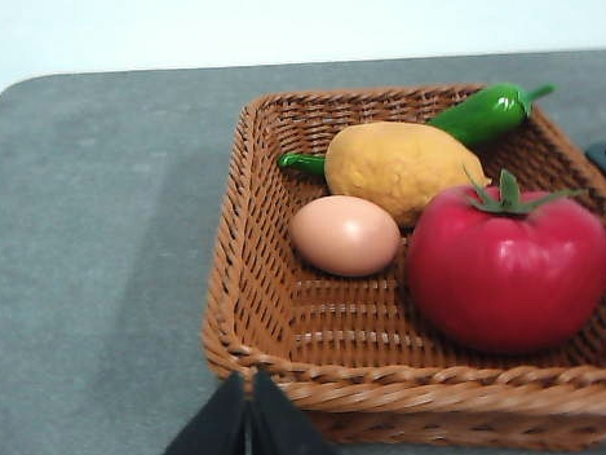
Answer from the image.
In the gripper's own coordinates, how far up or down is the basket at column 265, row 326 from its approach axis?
2 inches down.
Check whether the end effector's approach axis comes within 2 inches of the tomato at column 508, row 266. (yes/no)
No.
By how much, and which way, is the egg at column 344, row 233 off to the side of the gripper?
2 inches right.
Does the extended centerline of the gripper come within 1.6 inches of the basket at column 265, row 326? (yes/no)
No.
